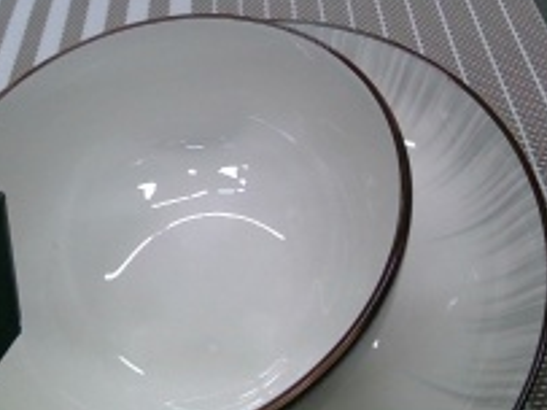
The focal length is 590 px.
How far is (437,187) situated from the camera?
0.19m

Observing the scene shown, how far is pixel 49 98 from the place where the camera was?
16.8cm

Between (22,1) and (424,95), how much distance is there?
235 mm

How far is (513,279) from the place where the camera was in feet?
0.53

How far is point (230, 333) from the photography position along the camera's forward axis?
0.18 meters

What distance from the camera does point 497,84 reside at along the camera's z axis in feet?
0.75

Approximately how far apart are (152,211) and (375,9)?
0.14 meters

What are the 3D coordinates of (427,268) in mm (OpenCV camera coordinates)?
(46, 19, 181)

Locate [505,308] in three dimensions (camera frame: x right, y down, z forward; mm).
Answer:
(61, 27, 158)

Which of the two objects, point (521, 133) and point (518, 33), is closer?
point (521, 133)

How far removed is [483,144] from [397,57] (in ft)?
0.15

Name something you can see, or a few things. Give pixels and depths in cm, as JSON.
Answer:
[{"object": "bowl", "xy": [179, 230], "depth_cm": 19.8}]

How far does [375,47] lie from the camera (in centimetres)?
20.6

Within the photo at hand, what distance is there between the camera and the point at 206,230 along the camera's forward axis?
0.653 feet

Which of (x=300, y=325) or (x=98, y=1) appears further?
(x=98, y=1)

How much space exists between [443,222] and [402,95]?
0.05 metres

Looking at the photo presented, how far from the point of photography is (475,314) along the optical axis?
0.17 m

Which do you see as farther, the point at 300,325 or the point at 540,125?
the point at 540,125
